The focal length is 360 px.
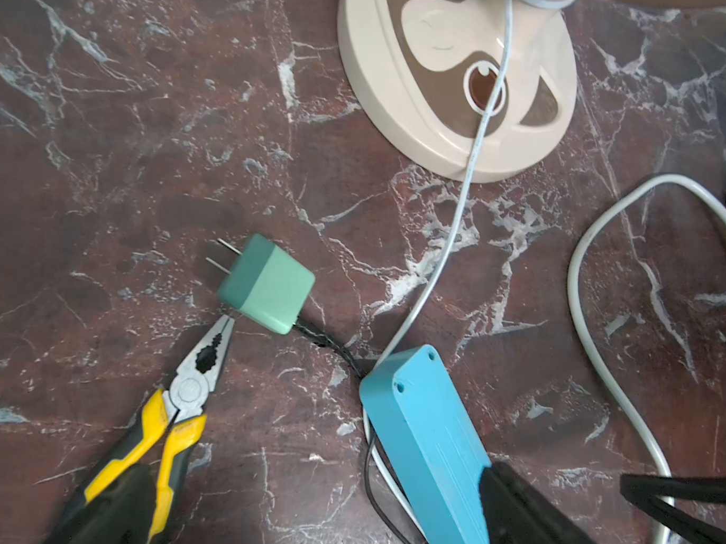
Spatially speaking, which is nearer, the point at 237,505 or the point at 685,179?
the point at 237,505

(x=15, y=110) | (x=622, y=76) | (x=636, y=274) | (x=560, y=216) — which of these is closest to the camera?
(x=15, y=110)

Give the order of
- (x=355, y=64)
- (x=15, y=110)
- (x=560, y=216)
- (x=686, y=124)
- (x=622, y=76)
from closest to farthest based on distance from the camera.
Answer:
(x=15, y=110) < (x=355, y=64) < (x=560, y=216) < (x=622, y=76) < (x=686, y=124)

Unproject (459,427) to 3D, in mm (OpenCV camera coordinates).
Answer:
(58, 91, 232)

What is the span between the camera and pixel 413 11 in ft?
0.907

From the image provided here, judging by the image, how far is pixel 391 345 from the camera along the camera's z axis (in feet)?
0.830

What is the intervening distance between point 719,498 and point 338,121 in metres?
0.307

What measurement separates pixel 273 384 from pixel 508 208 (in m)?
0.234

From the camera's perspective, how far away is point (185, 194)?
0.217m

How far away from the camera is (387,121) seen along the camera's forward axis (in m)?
0.270

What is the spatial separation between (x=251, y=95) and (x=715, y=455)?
48.9 centimetres

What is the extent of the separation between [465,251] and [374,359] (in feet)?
0.365

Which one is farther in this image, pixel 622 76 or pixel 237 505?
pixel 622 76

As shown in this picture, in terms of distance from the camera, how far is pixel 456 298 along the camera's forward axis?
0.284 m

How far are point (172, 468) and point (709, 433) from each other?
0.451 meters

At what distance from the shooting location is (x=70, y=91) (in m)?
0.200

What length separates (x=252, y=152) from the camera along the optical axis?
0.786ft

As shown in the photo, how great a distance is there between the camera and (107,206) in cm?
19.8

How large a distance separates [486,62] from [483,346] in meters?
0.206

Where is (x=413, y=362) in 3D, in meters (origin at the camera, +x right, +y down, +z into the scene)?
(0.029, 0.052, 0.222)

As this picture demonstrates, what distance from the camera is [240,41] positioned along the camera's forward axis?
0.819 feet

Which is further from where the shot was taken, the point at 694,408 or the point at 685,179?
the point at 685,179

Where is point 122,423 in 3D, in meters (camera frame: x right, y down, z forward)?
(-0.136, 0.081, 0.184)
